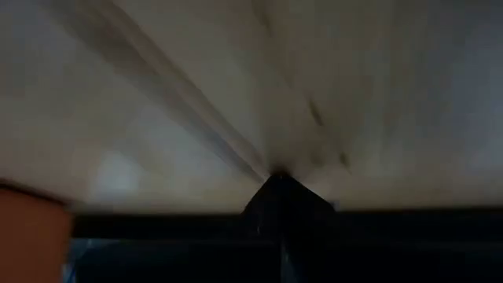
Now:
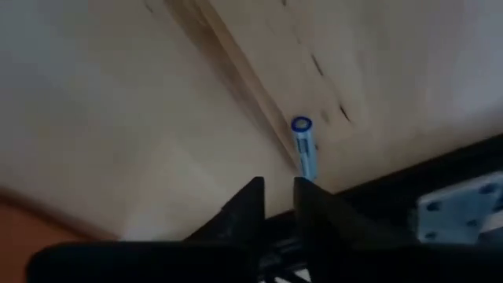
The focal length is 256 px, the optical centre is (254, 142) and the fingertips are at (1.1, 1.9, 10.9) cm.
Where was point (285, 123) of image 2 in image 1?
[260, 160]
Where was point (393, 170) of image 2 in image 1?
[392, 209]
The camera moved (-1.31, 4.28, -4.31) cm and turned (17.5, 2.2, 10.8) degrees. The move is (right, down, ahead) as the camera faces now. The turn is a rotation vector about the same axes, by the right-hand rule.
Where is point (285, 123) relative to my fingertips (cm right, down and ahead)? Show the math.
Same point in image 1: (260, 160)
Lens distortion: small
With the camera's turn undone = (260, 160) rotated by (-17.5, -2.2, -10.8) degrees = (261, 242)
Parallax in y = 242 − 123 = 119 px
Pixels from centre = 242 − 142 = 100 px
Depth = (focal length × move down − pixels from centre × move ahead) ÷ parallax = (256 × 4.28 − 100 × (-4.31)) ÷ 119 = (1095.68 − (-431)) ÷ 119 = 1526.68 ÷ 119 = 12.8 cm
Right of the camera = (x − centre x) × depth ÷ focal length = (285 − 254) × 12.8 ÷ 256 = 1.6 cm
Down from the camera = (y − centre y) × depth ÷ focal length = (123 − 142) × 12.8 ÷ 256 = -1.0 cm
Offset = (right, down, depth) − fingertips = (1.6, -1.0, 12.8) − (1.1, 1.9, 10.9) = (0.5, -2.9, 1.9) cm
Between the fingers? no
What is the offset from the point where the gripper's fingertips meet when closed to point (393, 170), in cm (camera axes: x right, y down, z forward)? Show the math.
Same point in image 1: (392, 209)
Lens distortion: small
With the camera's turn undone = (392, 209) rotated by (-17.5, -2.2, -10.8) degrees = (414, 269)
Parallax in y = 269 − 170 = 99 px
Pixels from centre = 269 − 142 = 127 px
Depth = (focal length × move down − pixels from centre × move ahead) ÷ parallax = (256 × 4.28 − 127 × (-4.31)) ÷ 99 = (1095.68 − (-547.37)) ÷ 99 = 1643.05 ÷ 99 = 16.6 cm
Right of the camera = (x − centre x) × depth ÷ focal length = (393 − 254) × 16.6 ÷ 256 = 9.0 cm
Down from the camera = (y − centre y) × depth ÷ focal length = (170 − 142) × 16.6 ÷ 256 = 1.8 cm
Offset = (right, down, depth) − fingertips = (9.0, 1.8, 16.6) − (1.1, 1.9, 10.9) = (7.9, -0.1, 5.7) cm
Between the fingers? no
